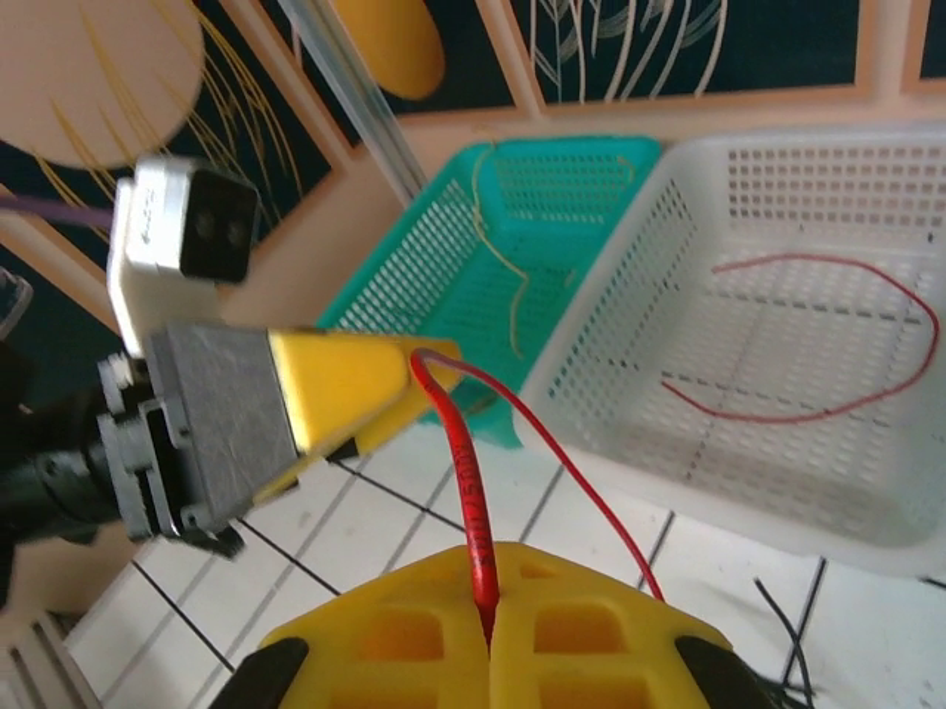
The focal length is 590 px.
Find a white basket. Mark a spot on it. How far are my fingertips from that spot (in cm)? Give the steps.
Where the fingertips would meet: at (485, 576), depth ≈ 9.3 cm
White basket: at (787, 338), depth ≈ 48.2 cm
Forward = object depth − fingertip depth = 48.2 − 9.3 = 38.9 cm
Right of the fingertips ≈ 25.9 cm
Down from the fingertips ≈ -5.2 cm
Straight-line distance = √(forward² + right² + down²) = √(38.9² + 25.9² + (-5.2)²) = 47.0 cm
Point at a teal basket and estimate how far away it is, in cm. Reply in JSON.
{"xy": [553, 198], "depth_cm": 67.5}
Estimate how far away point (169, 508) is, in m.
0.171
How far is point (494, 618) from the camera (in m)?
0.068
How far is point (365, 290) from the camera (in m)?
0.623
